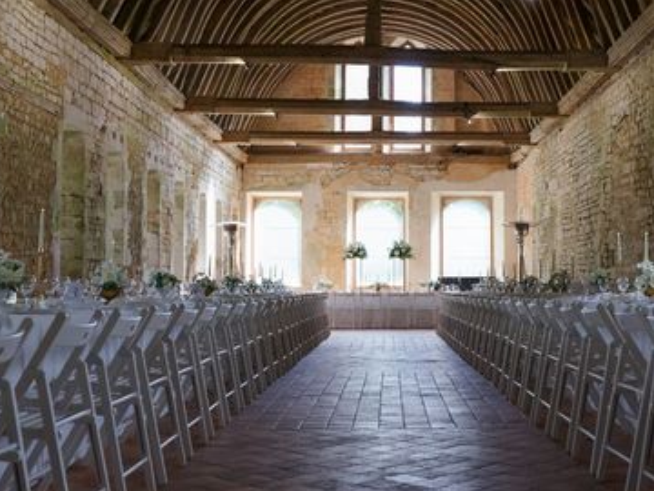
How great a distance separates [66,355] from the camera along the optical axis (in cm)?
386

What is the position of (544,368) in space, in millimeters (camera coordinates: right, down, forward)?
(1272, 718, 5126)

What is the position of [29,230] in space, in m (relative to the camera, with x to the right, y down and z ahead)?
(-2.88, -0.15, 8.91)

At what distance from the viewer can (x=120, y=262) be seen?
1162 centimetres

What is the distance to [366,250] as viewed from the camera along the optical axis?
64.6ft

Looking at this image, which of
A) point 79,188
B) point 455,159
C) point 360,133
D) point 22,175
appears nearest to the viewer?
point 22,175

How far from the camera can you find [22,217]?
8.66 meters

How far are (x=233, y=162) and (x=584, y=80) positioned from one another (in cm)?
963

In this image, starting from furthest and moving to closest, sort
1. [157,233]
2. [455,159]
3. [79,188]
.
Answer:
1. [455,159]
2. [157,233]
3. [79,188]

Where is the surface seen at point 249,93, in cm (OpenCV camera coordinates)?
(-150, -298, 1770)

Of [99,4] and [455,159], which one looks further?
[455,159]

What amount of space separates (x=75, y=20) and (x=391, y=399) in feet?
18.6

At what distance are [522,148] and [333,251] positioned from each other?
4917mm

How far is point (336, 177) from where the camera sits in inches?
815

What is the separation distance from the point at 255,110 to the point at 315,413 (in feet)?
29.1

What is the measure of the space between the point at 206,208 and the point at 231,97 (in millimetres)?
2792

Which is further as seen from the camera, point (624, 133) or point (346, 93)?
point (346, 93)

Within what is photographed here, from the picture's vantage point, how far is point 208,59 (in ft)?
36.8

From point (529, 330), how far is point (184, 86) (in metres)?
9.78

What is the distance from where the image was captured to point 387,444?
448cm

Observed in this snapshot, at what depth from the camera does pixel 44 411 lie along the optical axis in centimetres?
270

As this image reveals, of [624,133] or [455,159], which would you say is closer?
[624,133]

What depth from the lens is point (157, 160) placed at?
13502 mm
